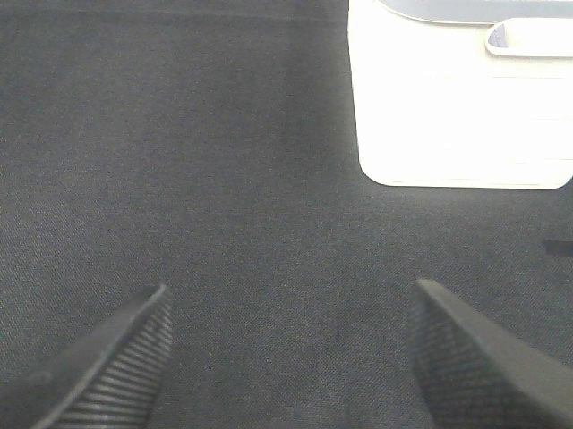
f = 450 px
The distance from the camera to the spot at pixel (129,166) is 491 mm.
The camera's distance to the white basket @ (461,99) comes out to 368 mm.
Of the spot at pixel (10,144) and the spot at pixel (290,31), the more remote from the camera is the spot at pixel (290,31).
